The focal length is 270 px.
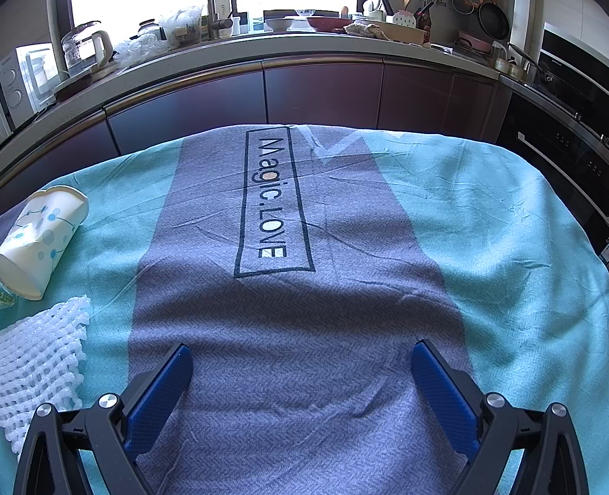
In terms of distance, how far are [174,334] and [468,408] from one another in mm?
124

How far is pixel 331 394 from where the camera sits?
0.311 feet

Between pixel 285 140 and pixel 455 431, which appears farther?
pixel 285 140

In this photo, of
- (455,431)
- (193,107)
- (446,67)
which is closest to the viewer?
(455,431)

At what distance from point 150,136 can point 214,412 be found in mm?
540

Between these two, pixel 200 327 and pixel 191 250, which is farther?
pixel 191 250

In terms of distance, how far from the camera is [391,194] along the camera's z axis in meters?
0.177

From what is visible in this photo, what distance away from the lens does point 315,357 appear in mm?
105

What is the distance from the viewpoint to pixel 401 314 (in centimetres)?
11.4

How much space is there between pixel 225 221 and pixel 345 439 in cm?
13.6

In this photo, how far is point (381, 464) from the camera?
7.0 centimetres

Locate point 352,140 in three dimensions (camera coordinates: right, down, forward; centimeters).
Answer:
(4.3, -9.5, 22.1)

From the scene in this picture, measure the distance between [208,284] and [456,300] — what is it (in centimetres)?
12.5

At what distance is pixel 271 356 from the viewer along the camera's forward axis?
0.105 metres

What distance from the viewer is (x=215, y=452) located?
0.253 feet

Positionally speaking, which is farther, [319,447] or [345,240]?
[345,240]

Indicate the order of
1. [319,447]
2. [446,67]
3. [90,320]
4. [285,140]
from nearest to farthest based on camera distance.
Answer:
[319,447]
[90,320]
[285,140]
[446,67]

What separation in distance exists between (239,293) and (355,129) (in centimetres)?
19.2

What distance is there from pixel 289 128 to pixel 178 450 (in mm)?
244

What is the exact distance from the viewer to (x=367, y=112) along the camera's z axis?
65.4cm

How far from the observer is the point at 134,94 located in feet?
1.218

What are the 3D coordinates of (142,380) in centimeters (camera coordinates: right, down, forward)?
(-5.7, 4.5, 7.2)

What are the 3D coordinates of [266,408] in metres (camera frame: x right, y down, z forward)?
(-0.015, 0.063, 0.091)
